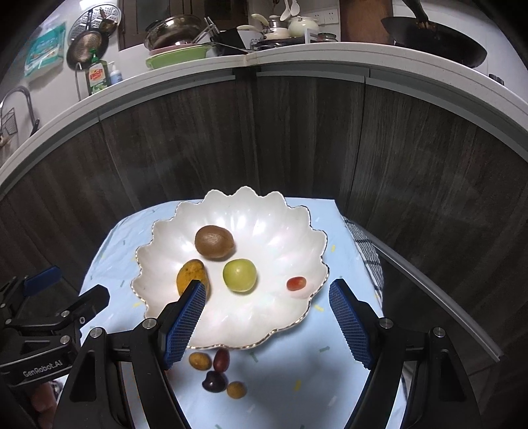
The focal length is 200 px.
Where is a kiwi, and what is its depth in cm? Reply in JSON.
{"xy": [214, 243], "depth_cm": 30.4}
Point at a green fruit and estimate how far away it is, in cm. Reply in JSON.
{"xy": [239, 275], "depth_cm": 26.1}
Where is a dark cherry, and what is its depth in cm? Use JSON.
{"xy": [214, 381], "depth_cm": 17.9}
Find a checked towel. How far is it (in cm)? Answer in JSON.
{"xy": [366, 251], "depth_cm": 32.8}
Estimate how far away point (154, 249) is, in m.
0.297
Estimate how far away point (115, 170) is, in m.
0.418
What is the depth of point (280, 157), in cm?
57.1
